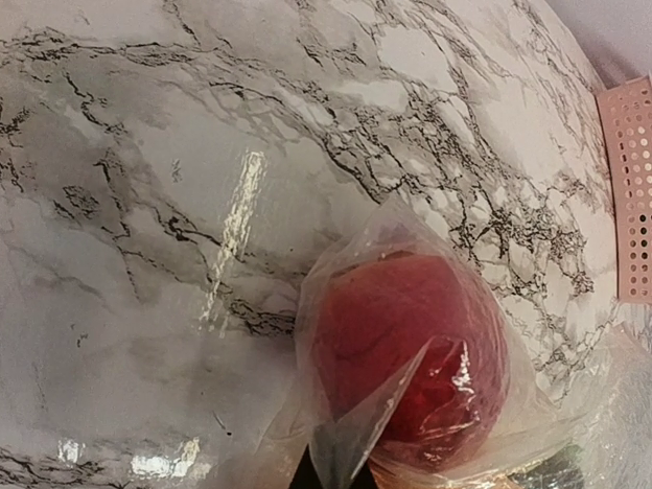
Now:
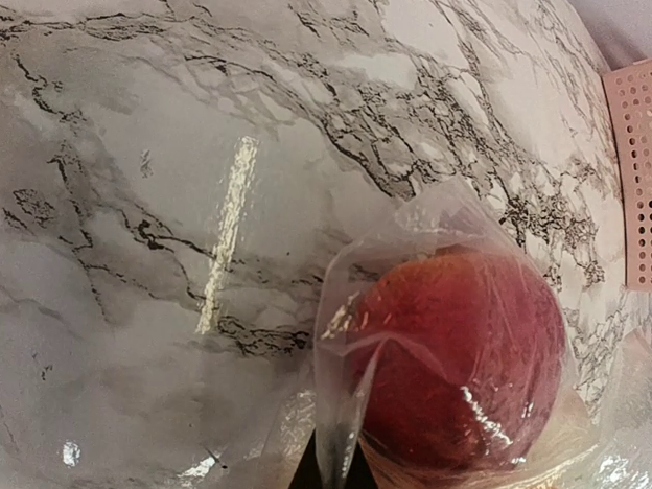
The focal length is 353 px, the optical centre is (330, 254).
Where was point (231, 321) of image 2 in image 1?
[242, 304]
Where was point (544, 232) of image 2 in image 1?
[529, 242]
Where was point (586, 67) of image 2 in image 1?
[579, 87]
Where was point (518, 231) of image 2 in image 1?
[502, 240]
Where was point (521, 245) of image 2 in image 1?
[505, 252]
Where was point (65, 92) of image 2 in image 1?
[109, 107]
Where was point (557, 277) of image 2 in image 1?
[542, 285]
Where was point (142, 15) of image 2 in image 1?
[173, 45]
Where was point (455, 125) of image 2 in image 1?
[442, 144]
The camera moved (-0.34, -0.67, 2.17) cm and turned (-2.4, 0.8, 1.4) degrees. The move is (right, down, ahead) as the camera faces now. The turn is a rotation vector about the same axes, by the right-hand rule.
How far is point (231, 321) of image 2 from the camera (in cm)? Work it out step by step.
Match in image 1: (242, 304)
Lens distortion: small
Without the rotation = (242, 304) rotated by (2.4, -0.8, -1.4) degrees = (238, 291)
Disparity in y = 291 - 321 = -30 px
Pixels from centre = 291 - 254 = 37 px
Depth = (focal length * move down - pixels from centre * move ahead) / disparity = (353 * (-0.67) - 37 * 2.17) / (-30) = (-236.51 - 80.29) / (-30) = -316.8 / (-30) = 10.6 cm
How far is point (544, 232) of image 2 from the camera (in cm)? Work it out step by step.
Match in image 1: (529, 242)
Lens distortion: too large to triangulate
Depth: about 19.9 cm
